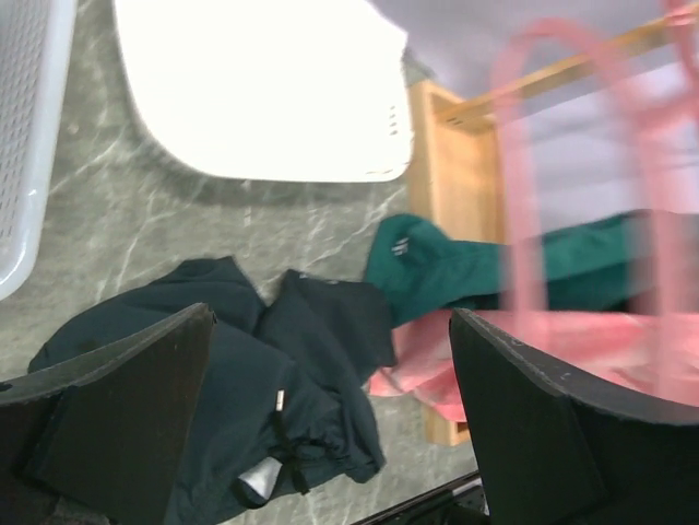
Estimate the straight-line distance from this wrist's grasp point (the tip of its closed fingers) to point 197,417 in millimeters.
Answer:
264

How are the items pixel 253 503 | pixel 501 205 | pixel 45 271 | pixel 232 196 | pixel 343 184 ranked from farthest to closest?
1. pixel 501 205
2. pixel 343 184
3. pixel 232 196
4. pixel 253 503
5. pixel 45 271

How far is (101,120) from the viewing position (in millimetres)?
399

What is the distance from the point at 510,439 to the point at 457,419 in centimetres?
58.1

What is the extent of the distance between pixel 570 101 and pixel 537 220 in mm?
248

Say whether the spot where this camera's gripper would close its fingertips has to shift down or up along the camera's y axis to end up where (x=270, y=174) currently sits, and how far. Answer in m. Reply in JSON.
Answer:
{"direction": "up", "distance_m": 0.105}

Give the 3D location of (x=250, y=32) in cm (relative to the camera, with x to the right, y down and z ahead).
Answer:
(-10.4, -24.9, 45.4)

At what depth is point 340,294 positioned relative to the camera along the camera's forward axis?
20.50 inches

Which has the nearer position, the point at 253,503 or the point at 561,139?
the point at 253,503

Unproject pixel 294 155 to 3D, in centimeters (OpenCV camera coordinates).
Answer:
(-6.1, -12.4, 48.6)

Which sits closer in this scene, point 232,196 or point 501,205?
point 232,196

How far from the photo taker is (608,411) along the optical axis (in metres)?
0.061

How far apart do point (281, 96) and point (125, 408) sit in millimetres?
447

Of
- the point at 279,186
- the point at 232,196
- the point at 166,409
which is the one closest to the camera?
the point at 166,409

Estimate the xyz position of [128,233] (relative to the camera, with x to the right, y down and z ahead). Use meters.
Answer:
(-0.209, -0.030, 0.405)

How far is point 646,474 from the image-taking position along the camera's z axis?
0.055 metres

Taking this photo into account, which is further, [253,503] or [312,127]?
[312,127]

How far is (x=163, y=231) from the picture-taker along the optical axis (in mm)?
427

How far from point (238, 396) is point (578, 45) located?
0.685 m

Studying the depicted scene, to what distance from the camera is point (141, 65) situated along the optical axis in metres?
0.376

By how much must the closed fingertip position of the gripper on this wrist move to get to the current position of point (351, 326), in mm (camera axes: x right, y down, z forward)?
(10, 54, 354)

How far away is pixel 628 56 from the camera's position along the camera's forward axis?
1.895ft

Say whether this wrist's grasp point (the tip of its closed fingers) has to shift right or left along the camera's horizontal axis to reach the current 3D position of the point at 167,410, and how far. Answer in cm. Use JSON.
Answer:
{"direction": "left", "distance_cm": 4.2}

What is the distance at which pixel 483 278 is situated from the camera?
475 millimetres

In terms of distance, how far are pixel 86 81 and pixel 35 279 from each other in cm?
18.8

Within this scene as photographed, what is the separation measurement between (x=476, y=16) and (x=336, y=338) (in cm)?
54.9

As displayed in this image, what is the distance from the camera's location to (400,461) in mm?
619
